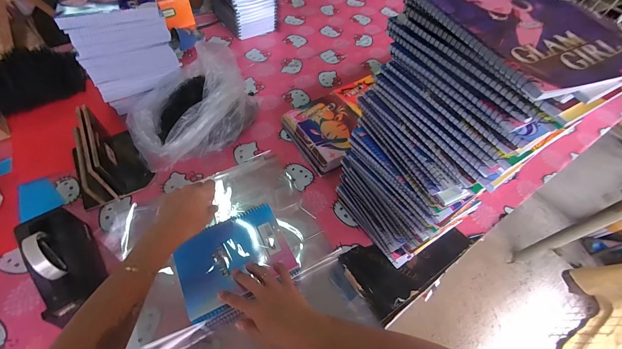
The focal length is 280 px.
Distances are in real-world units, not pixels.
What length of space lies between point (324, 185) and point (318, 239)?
0.140 m

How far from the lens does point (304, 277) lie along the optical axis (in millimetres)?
561

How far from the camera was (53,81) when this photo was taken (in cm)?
81.7

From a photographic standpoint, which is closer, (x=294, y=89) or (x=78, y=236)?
(x=78, y=236)

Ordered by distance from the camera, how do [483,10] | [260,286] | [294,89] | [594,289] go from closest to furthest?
[483,10], [260,286], [294,89], [594,289]

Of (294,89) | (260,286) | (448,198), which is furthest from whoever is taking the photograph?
(294,89)

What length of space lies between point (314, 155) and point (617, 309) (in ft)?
5.208

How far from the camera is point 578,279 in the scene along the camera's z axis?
53.12 inches

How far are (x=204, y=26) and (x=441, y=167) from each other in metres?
1.049

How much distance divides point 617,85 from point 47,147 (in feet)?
3.460

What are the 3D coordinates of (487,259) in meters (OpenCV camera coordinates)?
(0.993, 0.478, 1.560)

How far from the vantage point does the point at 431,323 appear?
139.4 centimetres

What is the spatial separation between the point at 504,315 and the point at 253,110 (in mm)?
1576

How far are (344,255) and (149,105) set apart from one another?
580 mm

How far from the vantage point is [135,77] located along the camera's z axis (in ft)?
2.365

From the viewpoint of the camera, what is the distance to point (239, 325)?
0.470m

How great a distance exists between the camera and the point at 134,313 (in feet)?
1.105

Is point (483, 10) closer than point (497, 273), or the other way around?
point (483, 10)

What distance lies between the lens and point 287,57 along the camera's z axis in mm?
1006

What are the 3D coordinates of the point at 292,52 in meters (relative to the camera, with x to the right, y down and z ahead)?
(-0.069, -0.451, 1.024)

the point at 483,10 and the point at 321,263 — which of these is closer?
the point at 483,10

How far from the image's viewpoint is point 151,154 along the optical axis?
24.82 inches

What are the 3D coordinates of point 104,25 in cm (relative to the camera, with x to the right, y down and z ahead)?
(-47.2, -34.2, 63.6)
